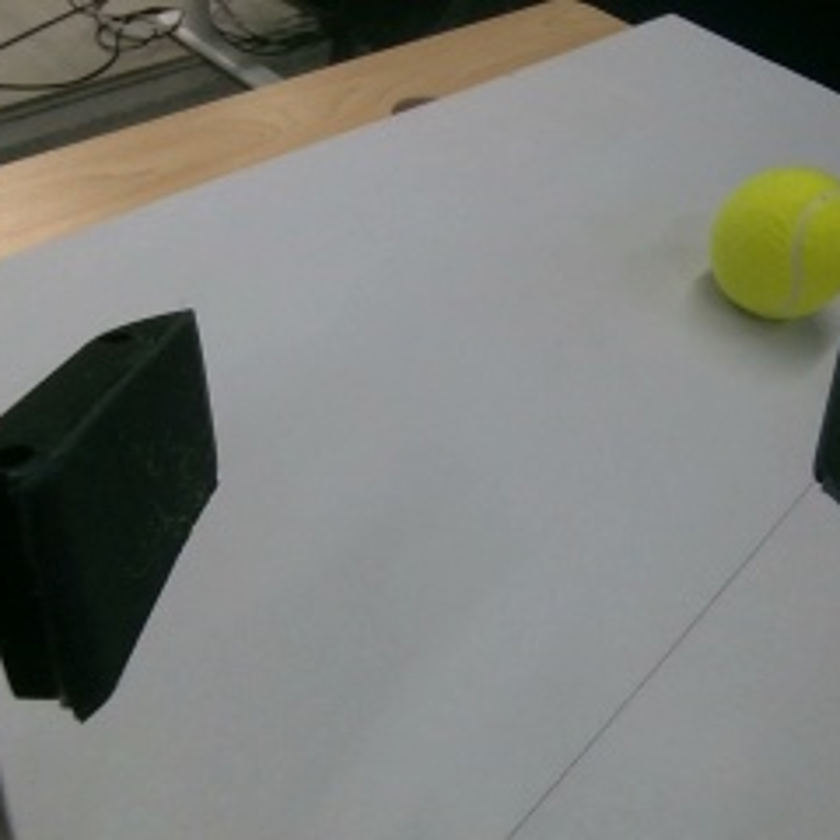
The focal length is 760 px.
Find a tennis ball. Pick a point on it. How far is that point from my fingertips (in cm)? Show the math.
Where the fingertips would meet: pixel (502, 387), depth ≈ 10.8 cm
Tennis ball: pixel (792, 222), depth ≈ 31.6 cm
Forward = object depth − fingertip depth = 31.6 − 10.8 = 20.8 cm
Right of the fingertips ≈ 13.1 cm
Down from the fingertips ≈ -7.8 cm
Total distance = √(forward² + right² + down²) = √(20.8² + 13.1² + (-7.8)²) = 25.8 cm
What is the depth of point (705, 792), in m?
0.212
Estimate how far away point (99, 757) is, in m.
0.200
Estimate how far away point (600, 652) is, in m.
0.235
